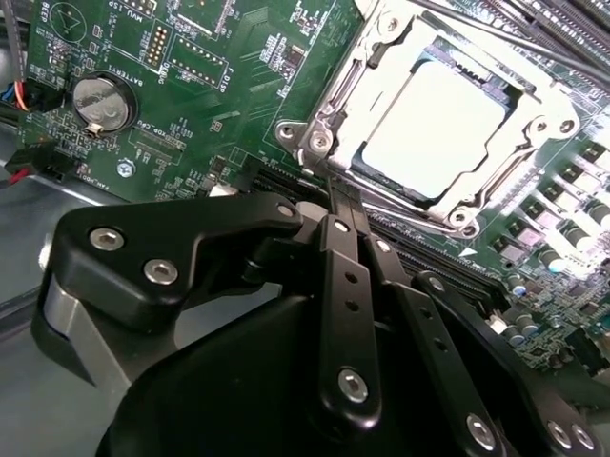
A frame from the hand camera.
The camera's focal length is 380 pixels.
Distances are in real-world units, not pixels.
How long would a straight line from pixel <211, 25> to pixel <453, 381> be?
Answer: 5.1 inches
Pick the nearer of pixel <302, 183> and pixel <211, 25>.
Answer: pixel <211, 25>
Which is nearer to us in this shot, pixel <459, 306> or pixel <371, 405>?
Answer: pixel <371, 405>
